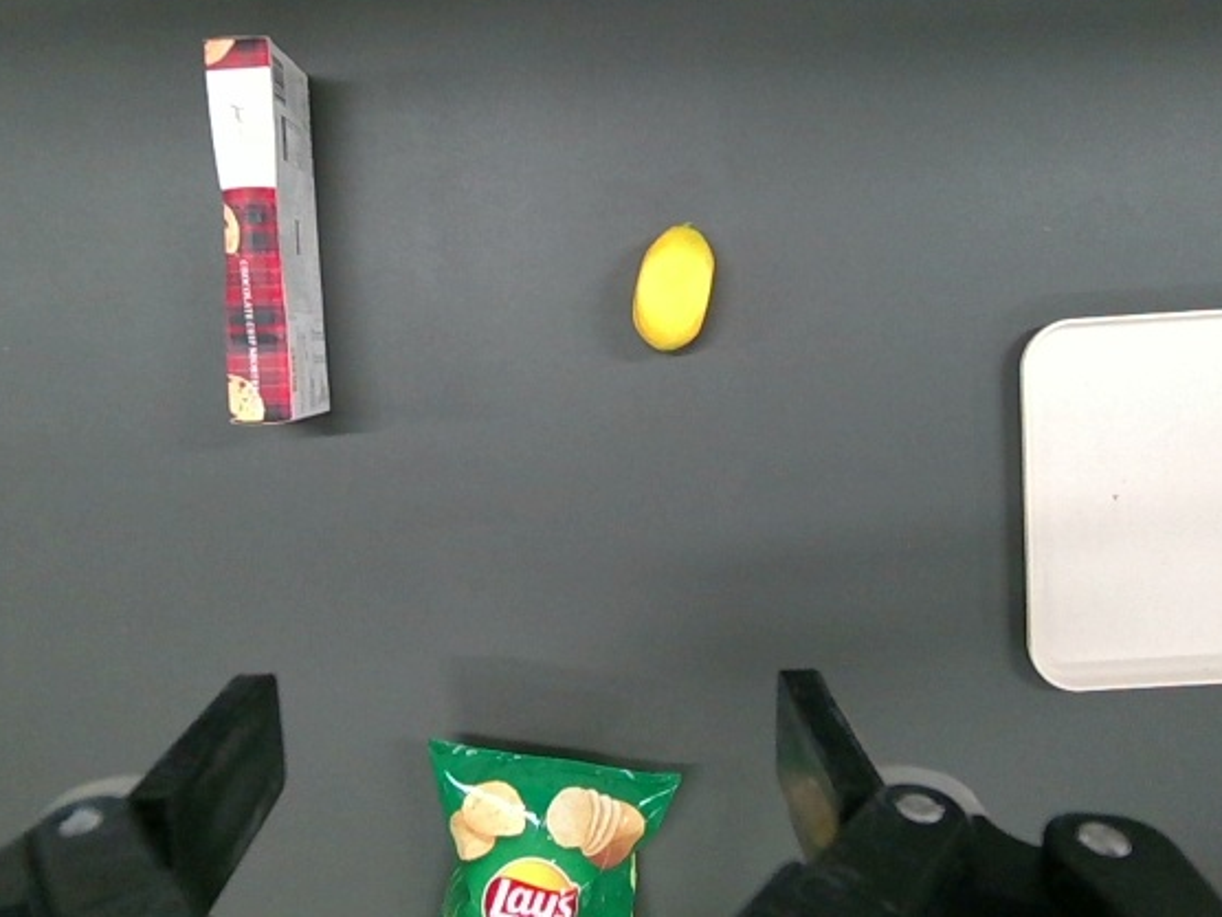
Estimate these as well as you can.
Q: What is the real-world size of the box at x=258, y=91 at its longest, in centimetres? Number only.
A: 23.5
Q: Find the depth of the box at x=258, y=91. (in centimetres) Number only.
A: 52.1
